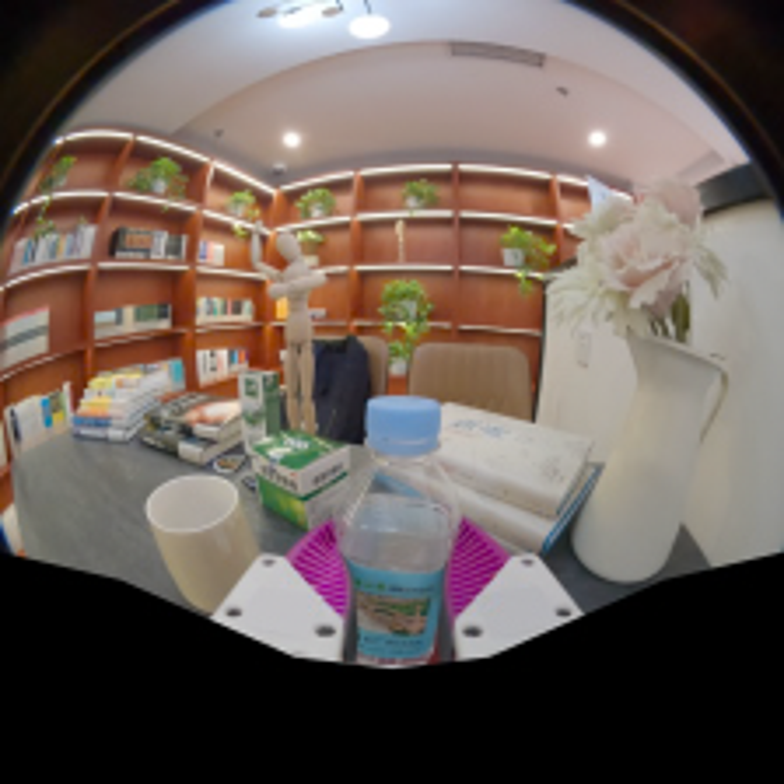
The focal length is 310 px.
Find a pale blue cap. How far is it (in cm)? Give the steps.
Location: (400, 425)
Edge pixels: (369, 425), (439, 425)
Size in the image = 439 - 369 = 70 px
True size ≈ 2.3 cm
Depth = focal length · true size / size in the image = 310 · 2.3 / 70 = 10.2 cm
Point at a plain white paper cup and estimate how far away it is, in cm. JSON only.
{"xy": [204, 540], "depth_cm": 14.6}
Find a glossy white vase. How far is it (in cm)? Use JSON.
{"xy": [628, 530], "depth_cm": 17.2}
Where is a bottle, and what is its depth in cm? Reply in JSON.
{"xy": [397, 516], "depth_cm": 9.4}
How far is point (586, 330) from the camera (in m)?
0.68
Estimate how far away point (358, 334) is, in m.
2.40
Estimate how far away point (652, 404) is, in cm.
17.0
